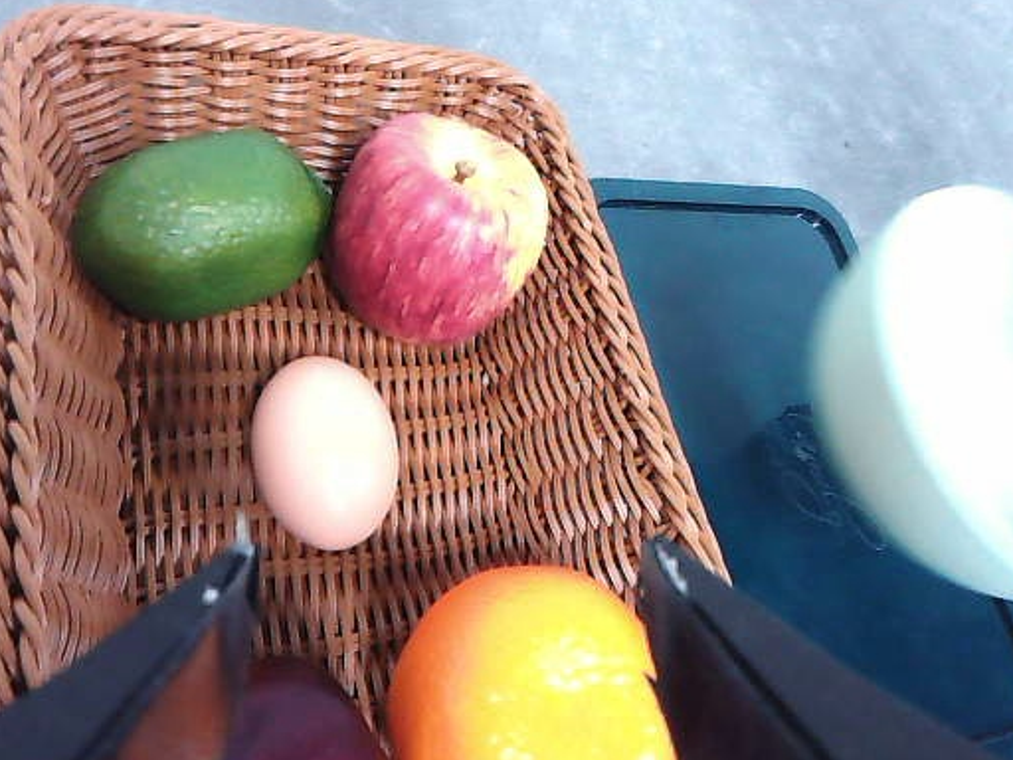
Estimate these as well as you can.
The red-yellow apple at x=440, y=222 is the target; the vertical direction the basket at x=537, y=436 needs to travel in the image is up.
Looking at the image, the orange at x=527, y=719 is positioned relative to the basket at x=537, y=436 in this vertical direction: down.
